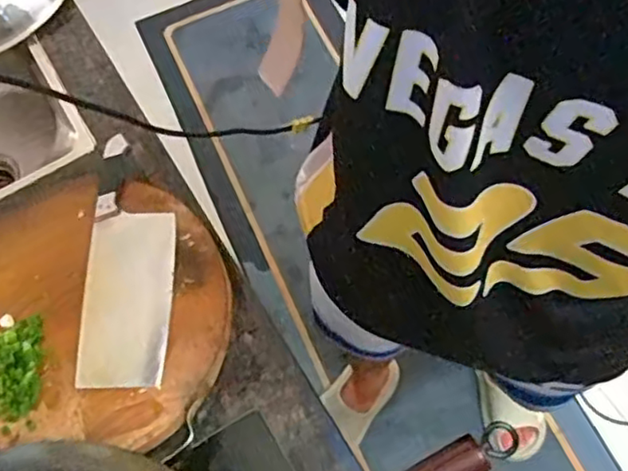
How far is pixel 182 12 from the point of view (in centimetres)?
210.3

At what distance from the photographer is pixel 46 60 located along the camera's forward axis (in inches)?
38.48

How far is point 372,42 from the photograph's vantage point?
0.293 metres

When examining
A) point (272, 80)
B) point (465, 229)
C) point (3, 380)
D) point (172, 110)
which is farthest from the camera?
point (172, 110)

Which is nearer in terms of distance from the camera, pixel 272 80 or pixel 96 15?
pixel 272 80

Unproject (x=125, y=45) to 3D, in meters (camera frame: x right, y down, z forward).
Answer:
(-0.597, -0.600, 2.019)

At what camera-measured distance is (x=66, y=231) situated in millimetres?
795

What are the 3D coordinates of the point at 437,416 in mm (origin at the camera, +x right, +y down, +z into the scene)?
(286, 417, 1471)

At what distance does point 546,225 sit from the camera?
1.320 feet

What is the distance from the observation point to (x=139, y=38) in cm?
208.1

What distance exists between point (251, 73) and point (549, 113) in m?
1.914

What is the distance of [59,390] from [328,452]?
1.011 feet

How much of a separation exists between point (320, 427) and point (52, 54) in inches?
26.78

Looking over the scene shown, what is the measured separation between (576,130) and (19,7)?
3.240ft

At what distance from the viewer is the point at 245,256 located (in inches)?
65.97

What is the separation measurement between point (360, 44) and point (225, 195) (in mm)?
1425

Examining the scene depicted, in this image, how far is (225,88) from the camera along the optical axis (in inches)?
82.63

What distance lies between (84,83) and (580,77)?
0.837 meters

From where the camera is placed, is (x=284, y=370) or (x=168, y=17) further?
(x=168, y=17)

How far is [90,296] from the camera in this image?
0.750 m

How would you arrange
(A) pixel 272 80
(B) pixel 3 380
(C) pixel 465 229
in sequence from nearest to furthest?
(C) pixel 465 229
(A) pixel 272 80
(B) pixel 3 380

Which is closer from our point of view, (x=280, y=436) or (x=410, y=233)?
(x=410, y=233)

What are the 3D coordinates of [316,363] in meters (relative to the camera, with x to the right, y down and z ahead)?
(0.007, 0.310, 1.553)
